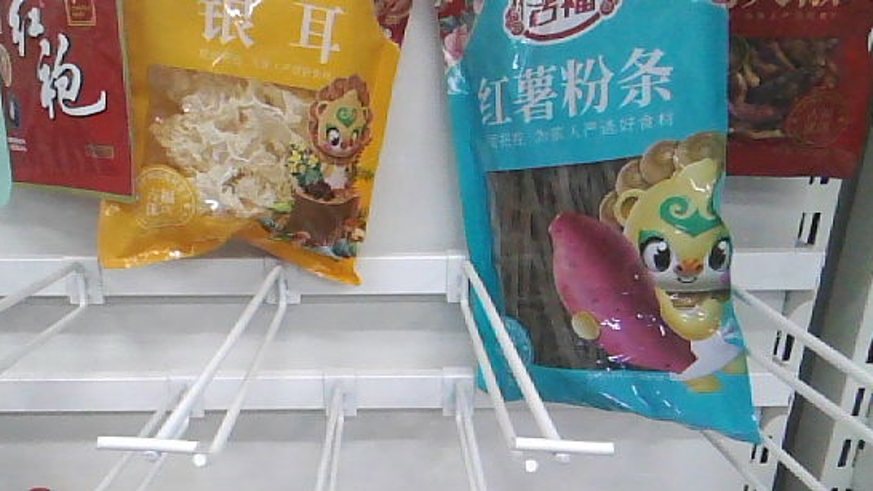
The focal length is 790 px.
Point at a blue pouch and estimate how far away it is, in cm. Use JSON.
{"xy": [587, 103], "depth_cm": 46.9}
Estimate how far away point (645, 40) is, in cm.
44.4
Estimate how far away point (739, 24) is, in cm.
49.6
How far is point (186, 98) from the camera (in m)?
0.490
